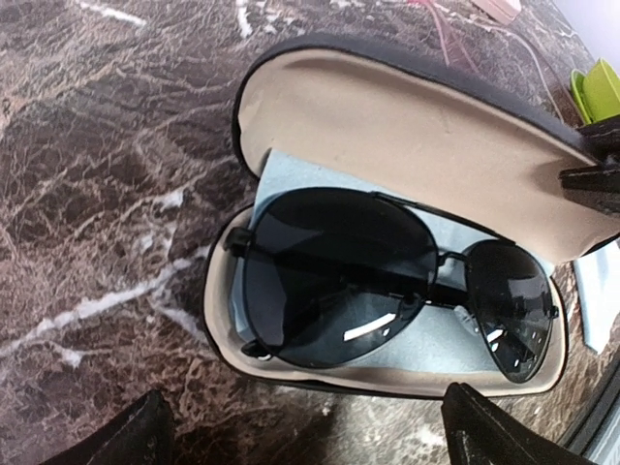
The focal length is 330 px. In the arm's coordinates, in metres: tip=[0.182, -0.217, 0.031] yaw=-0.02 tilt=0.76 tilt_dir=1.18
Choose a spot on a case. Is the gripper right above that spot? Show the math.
Case: pixel (332, 101)
Spot straight below the gripper: (288, 396)
Error right in the image ≈ -0.006 m (as if seen from straight overhead; perspective puts the point's pixel right of the landing spot)
Error up in the image ≈ 0.080 m
Image right, in the arm's axes = (cos(yaw), sin(yaw)) = (cos(-0.02), sin(-0.02)) = (1.000, -0.020)
Image up, in the arm's axes = (-sin(yaw), cos(yaw)) = (0.020, 1.000)
Move = error right · image right + error up · image up = -0.006 · (1.000, -0.020) + 0.080 · (0.020, 1.000) = (-0.004, 0.080) m
Goal = tip + move = (0.182, -0.217) + (-0.004, 0.080) = (0.178, -0.137) m
Length of the move = √((-0.004)² + 0.080²) = 0.080 m
Lined up (within 0.02 m)? 0.080 ≥ 0.02, so no
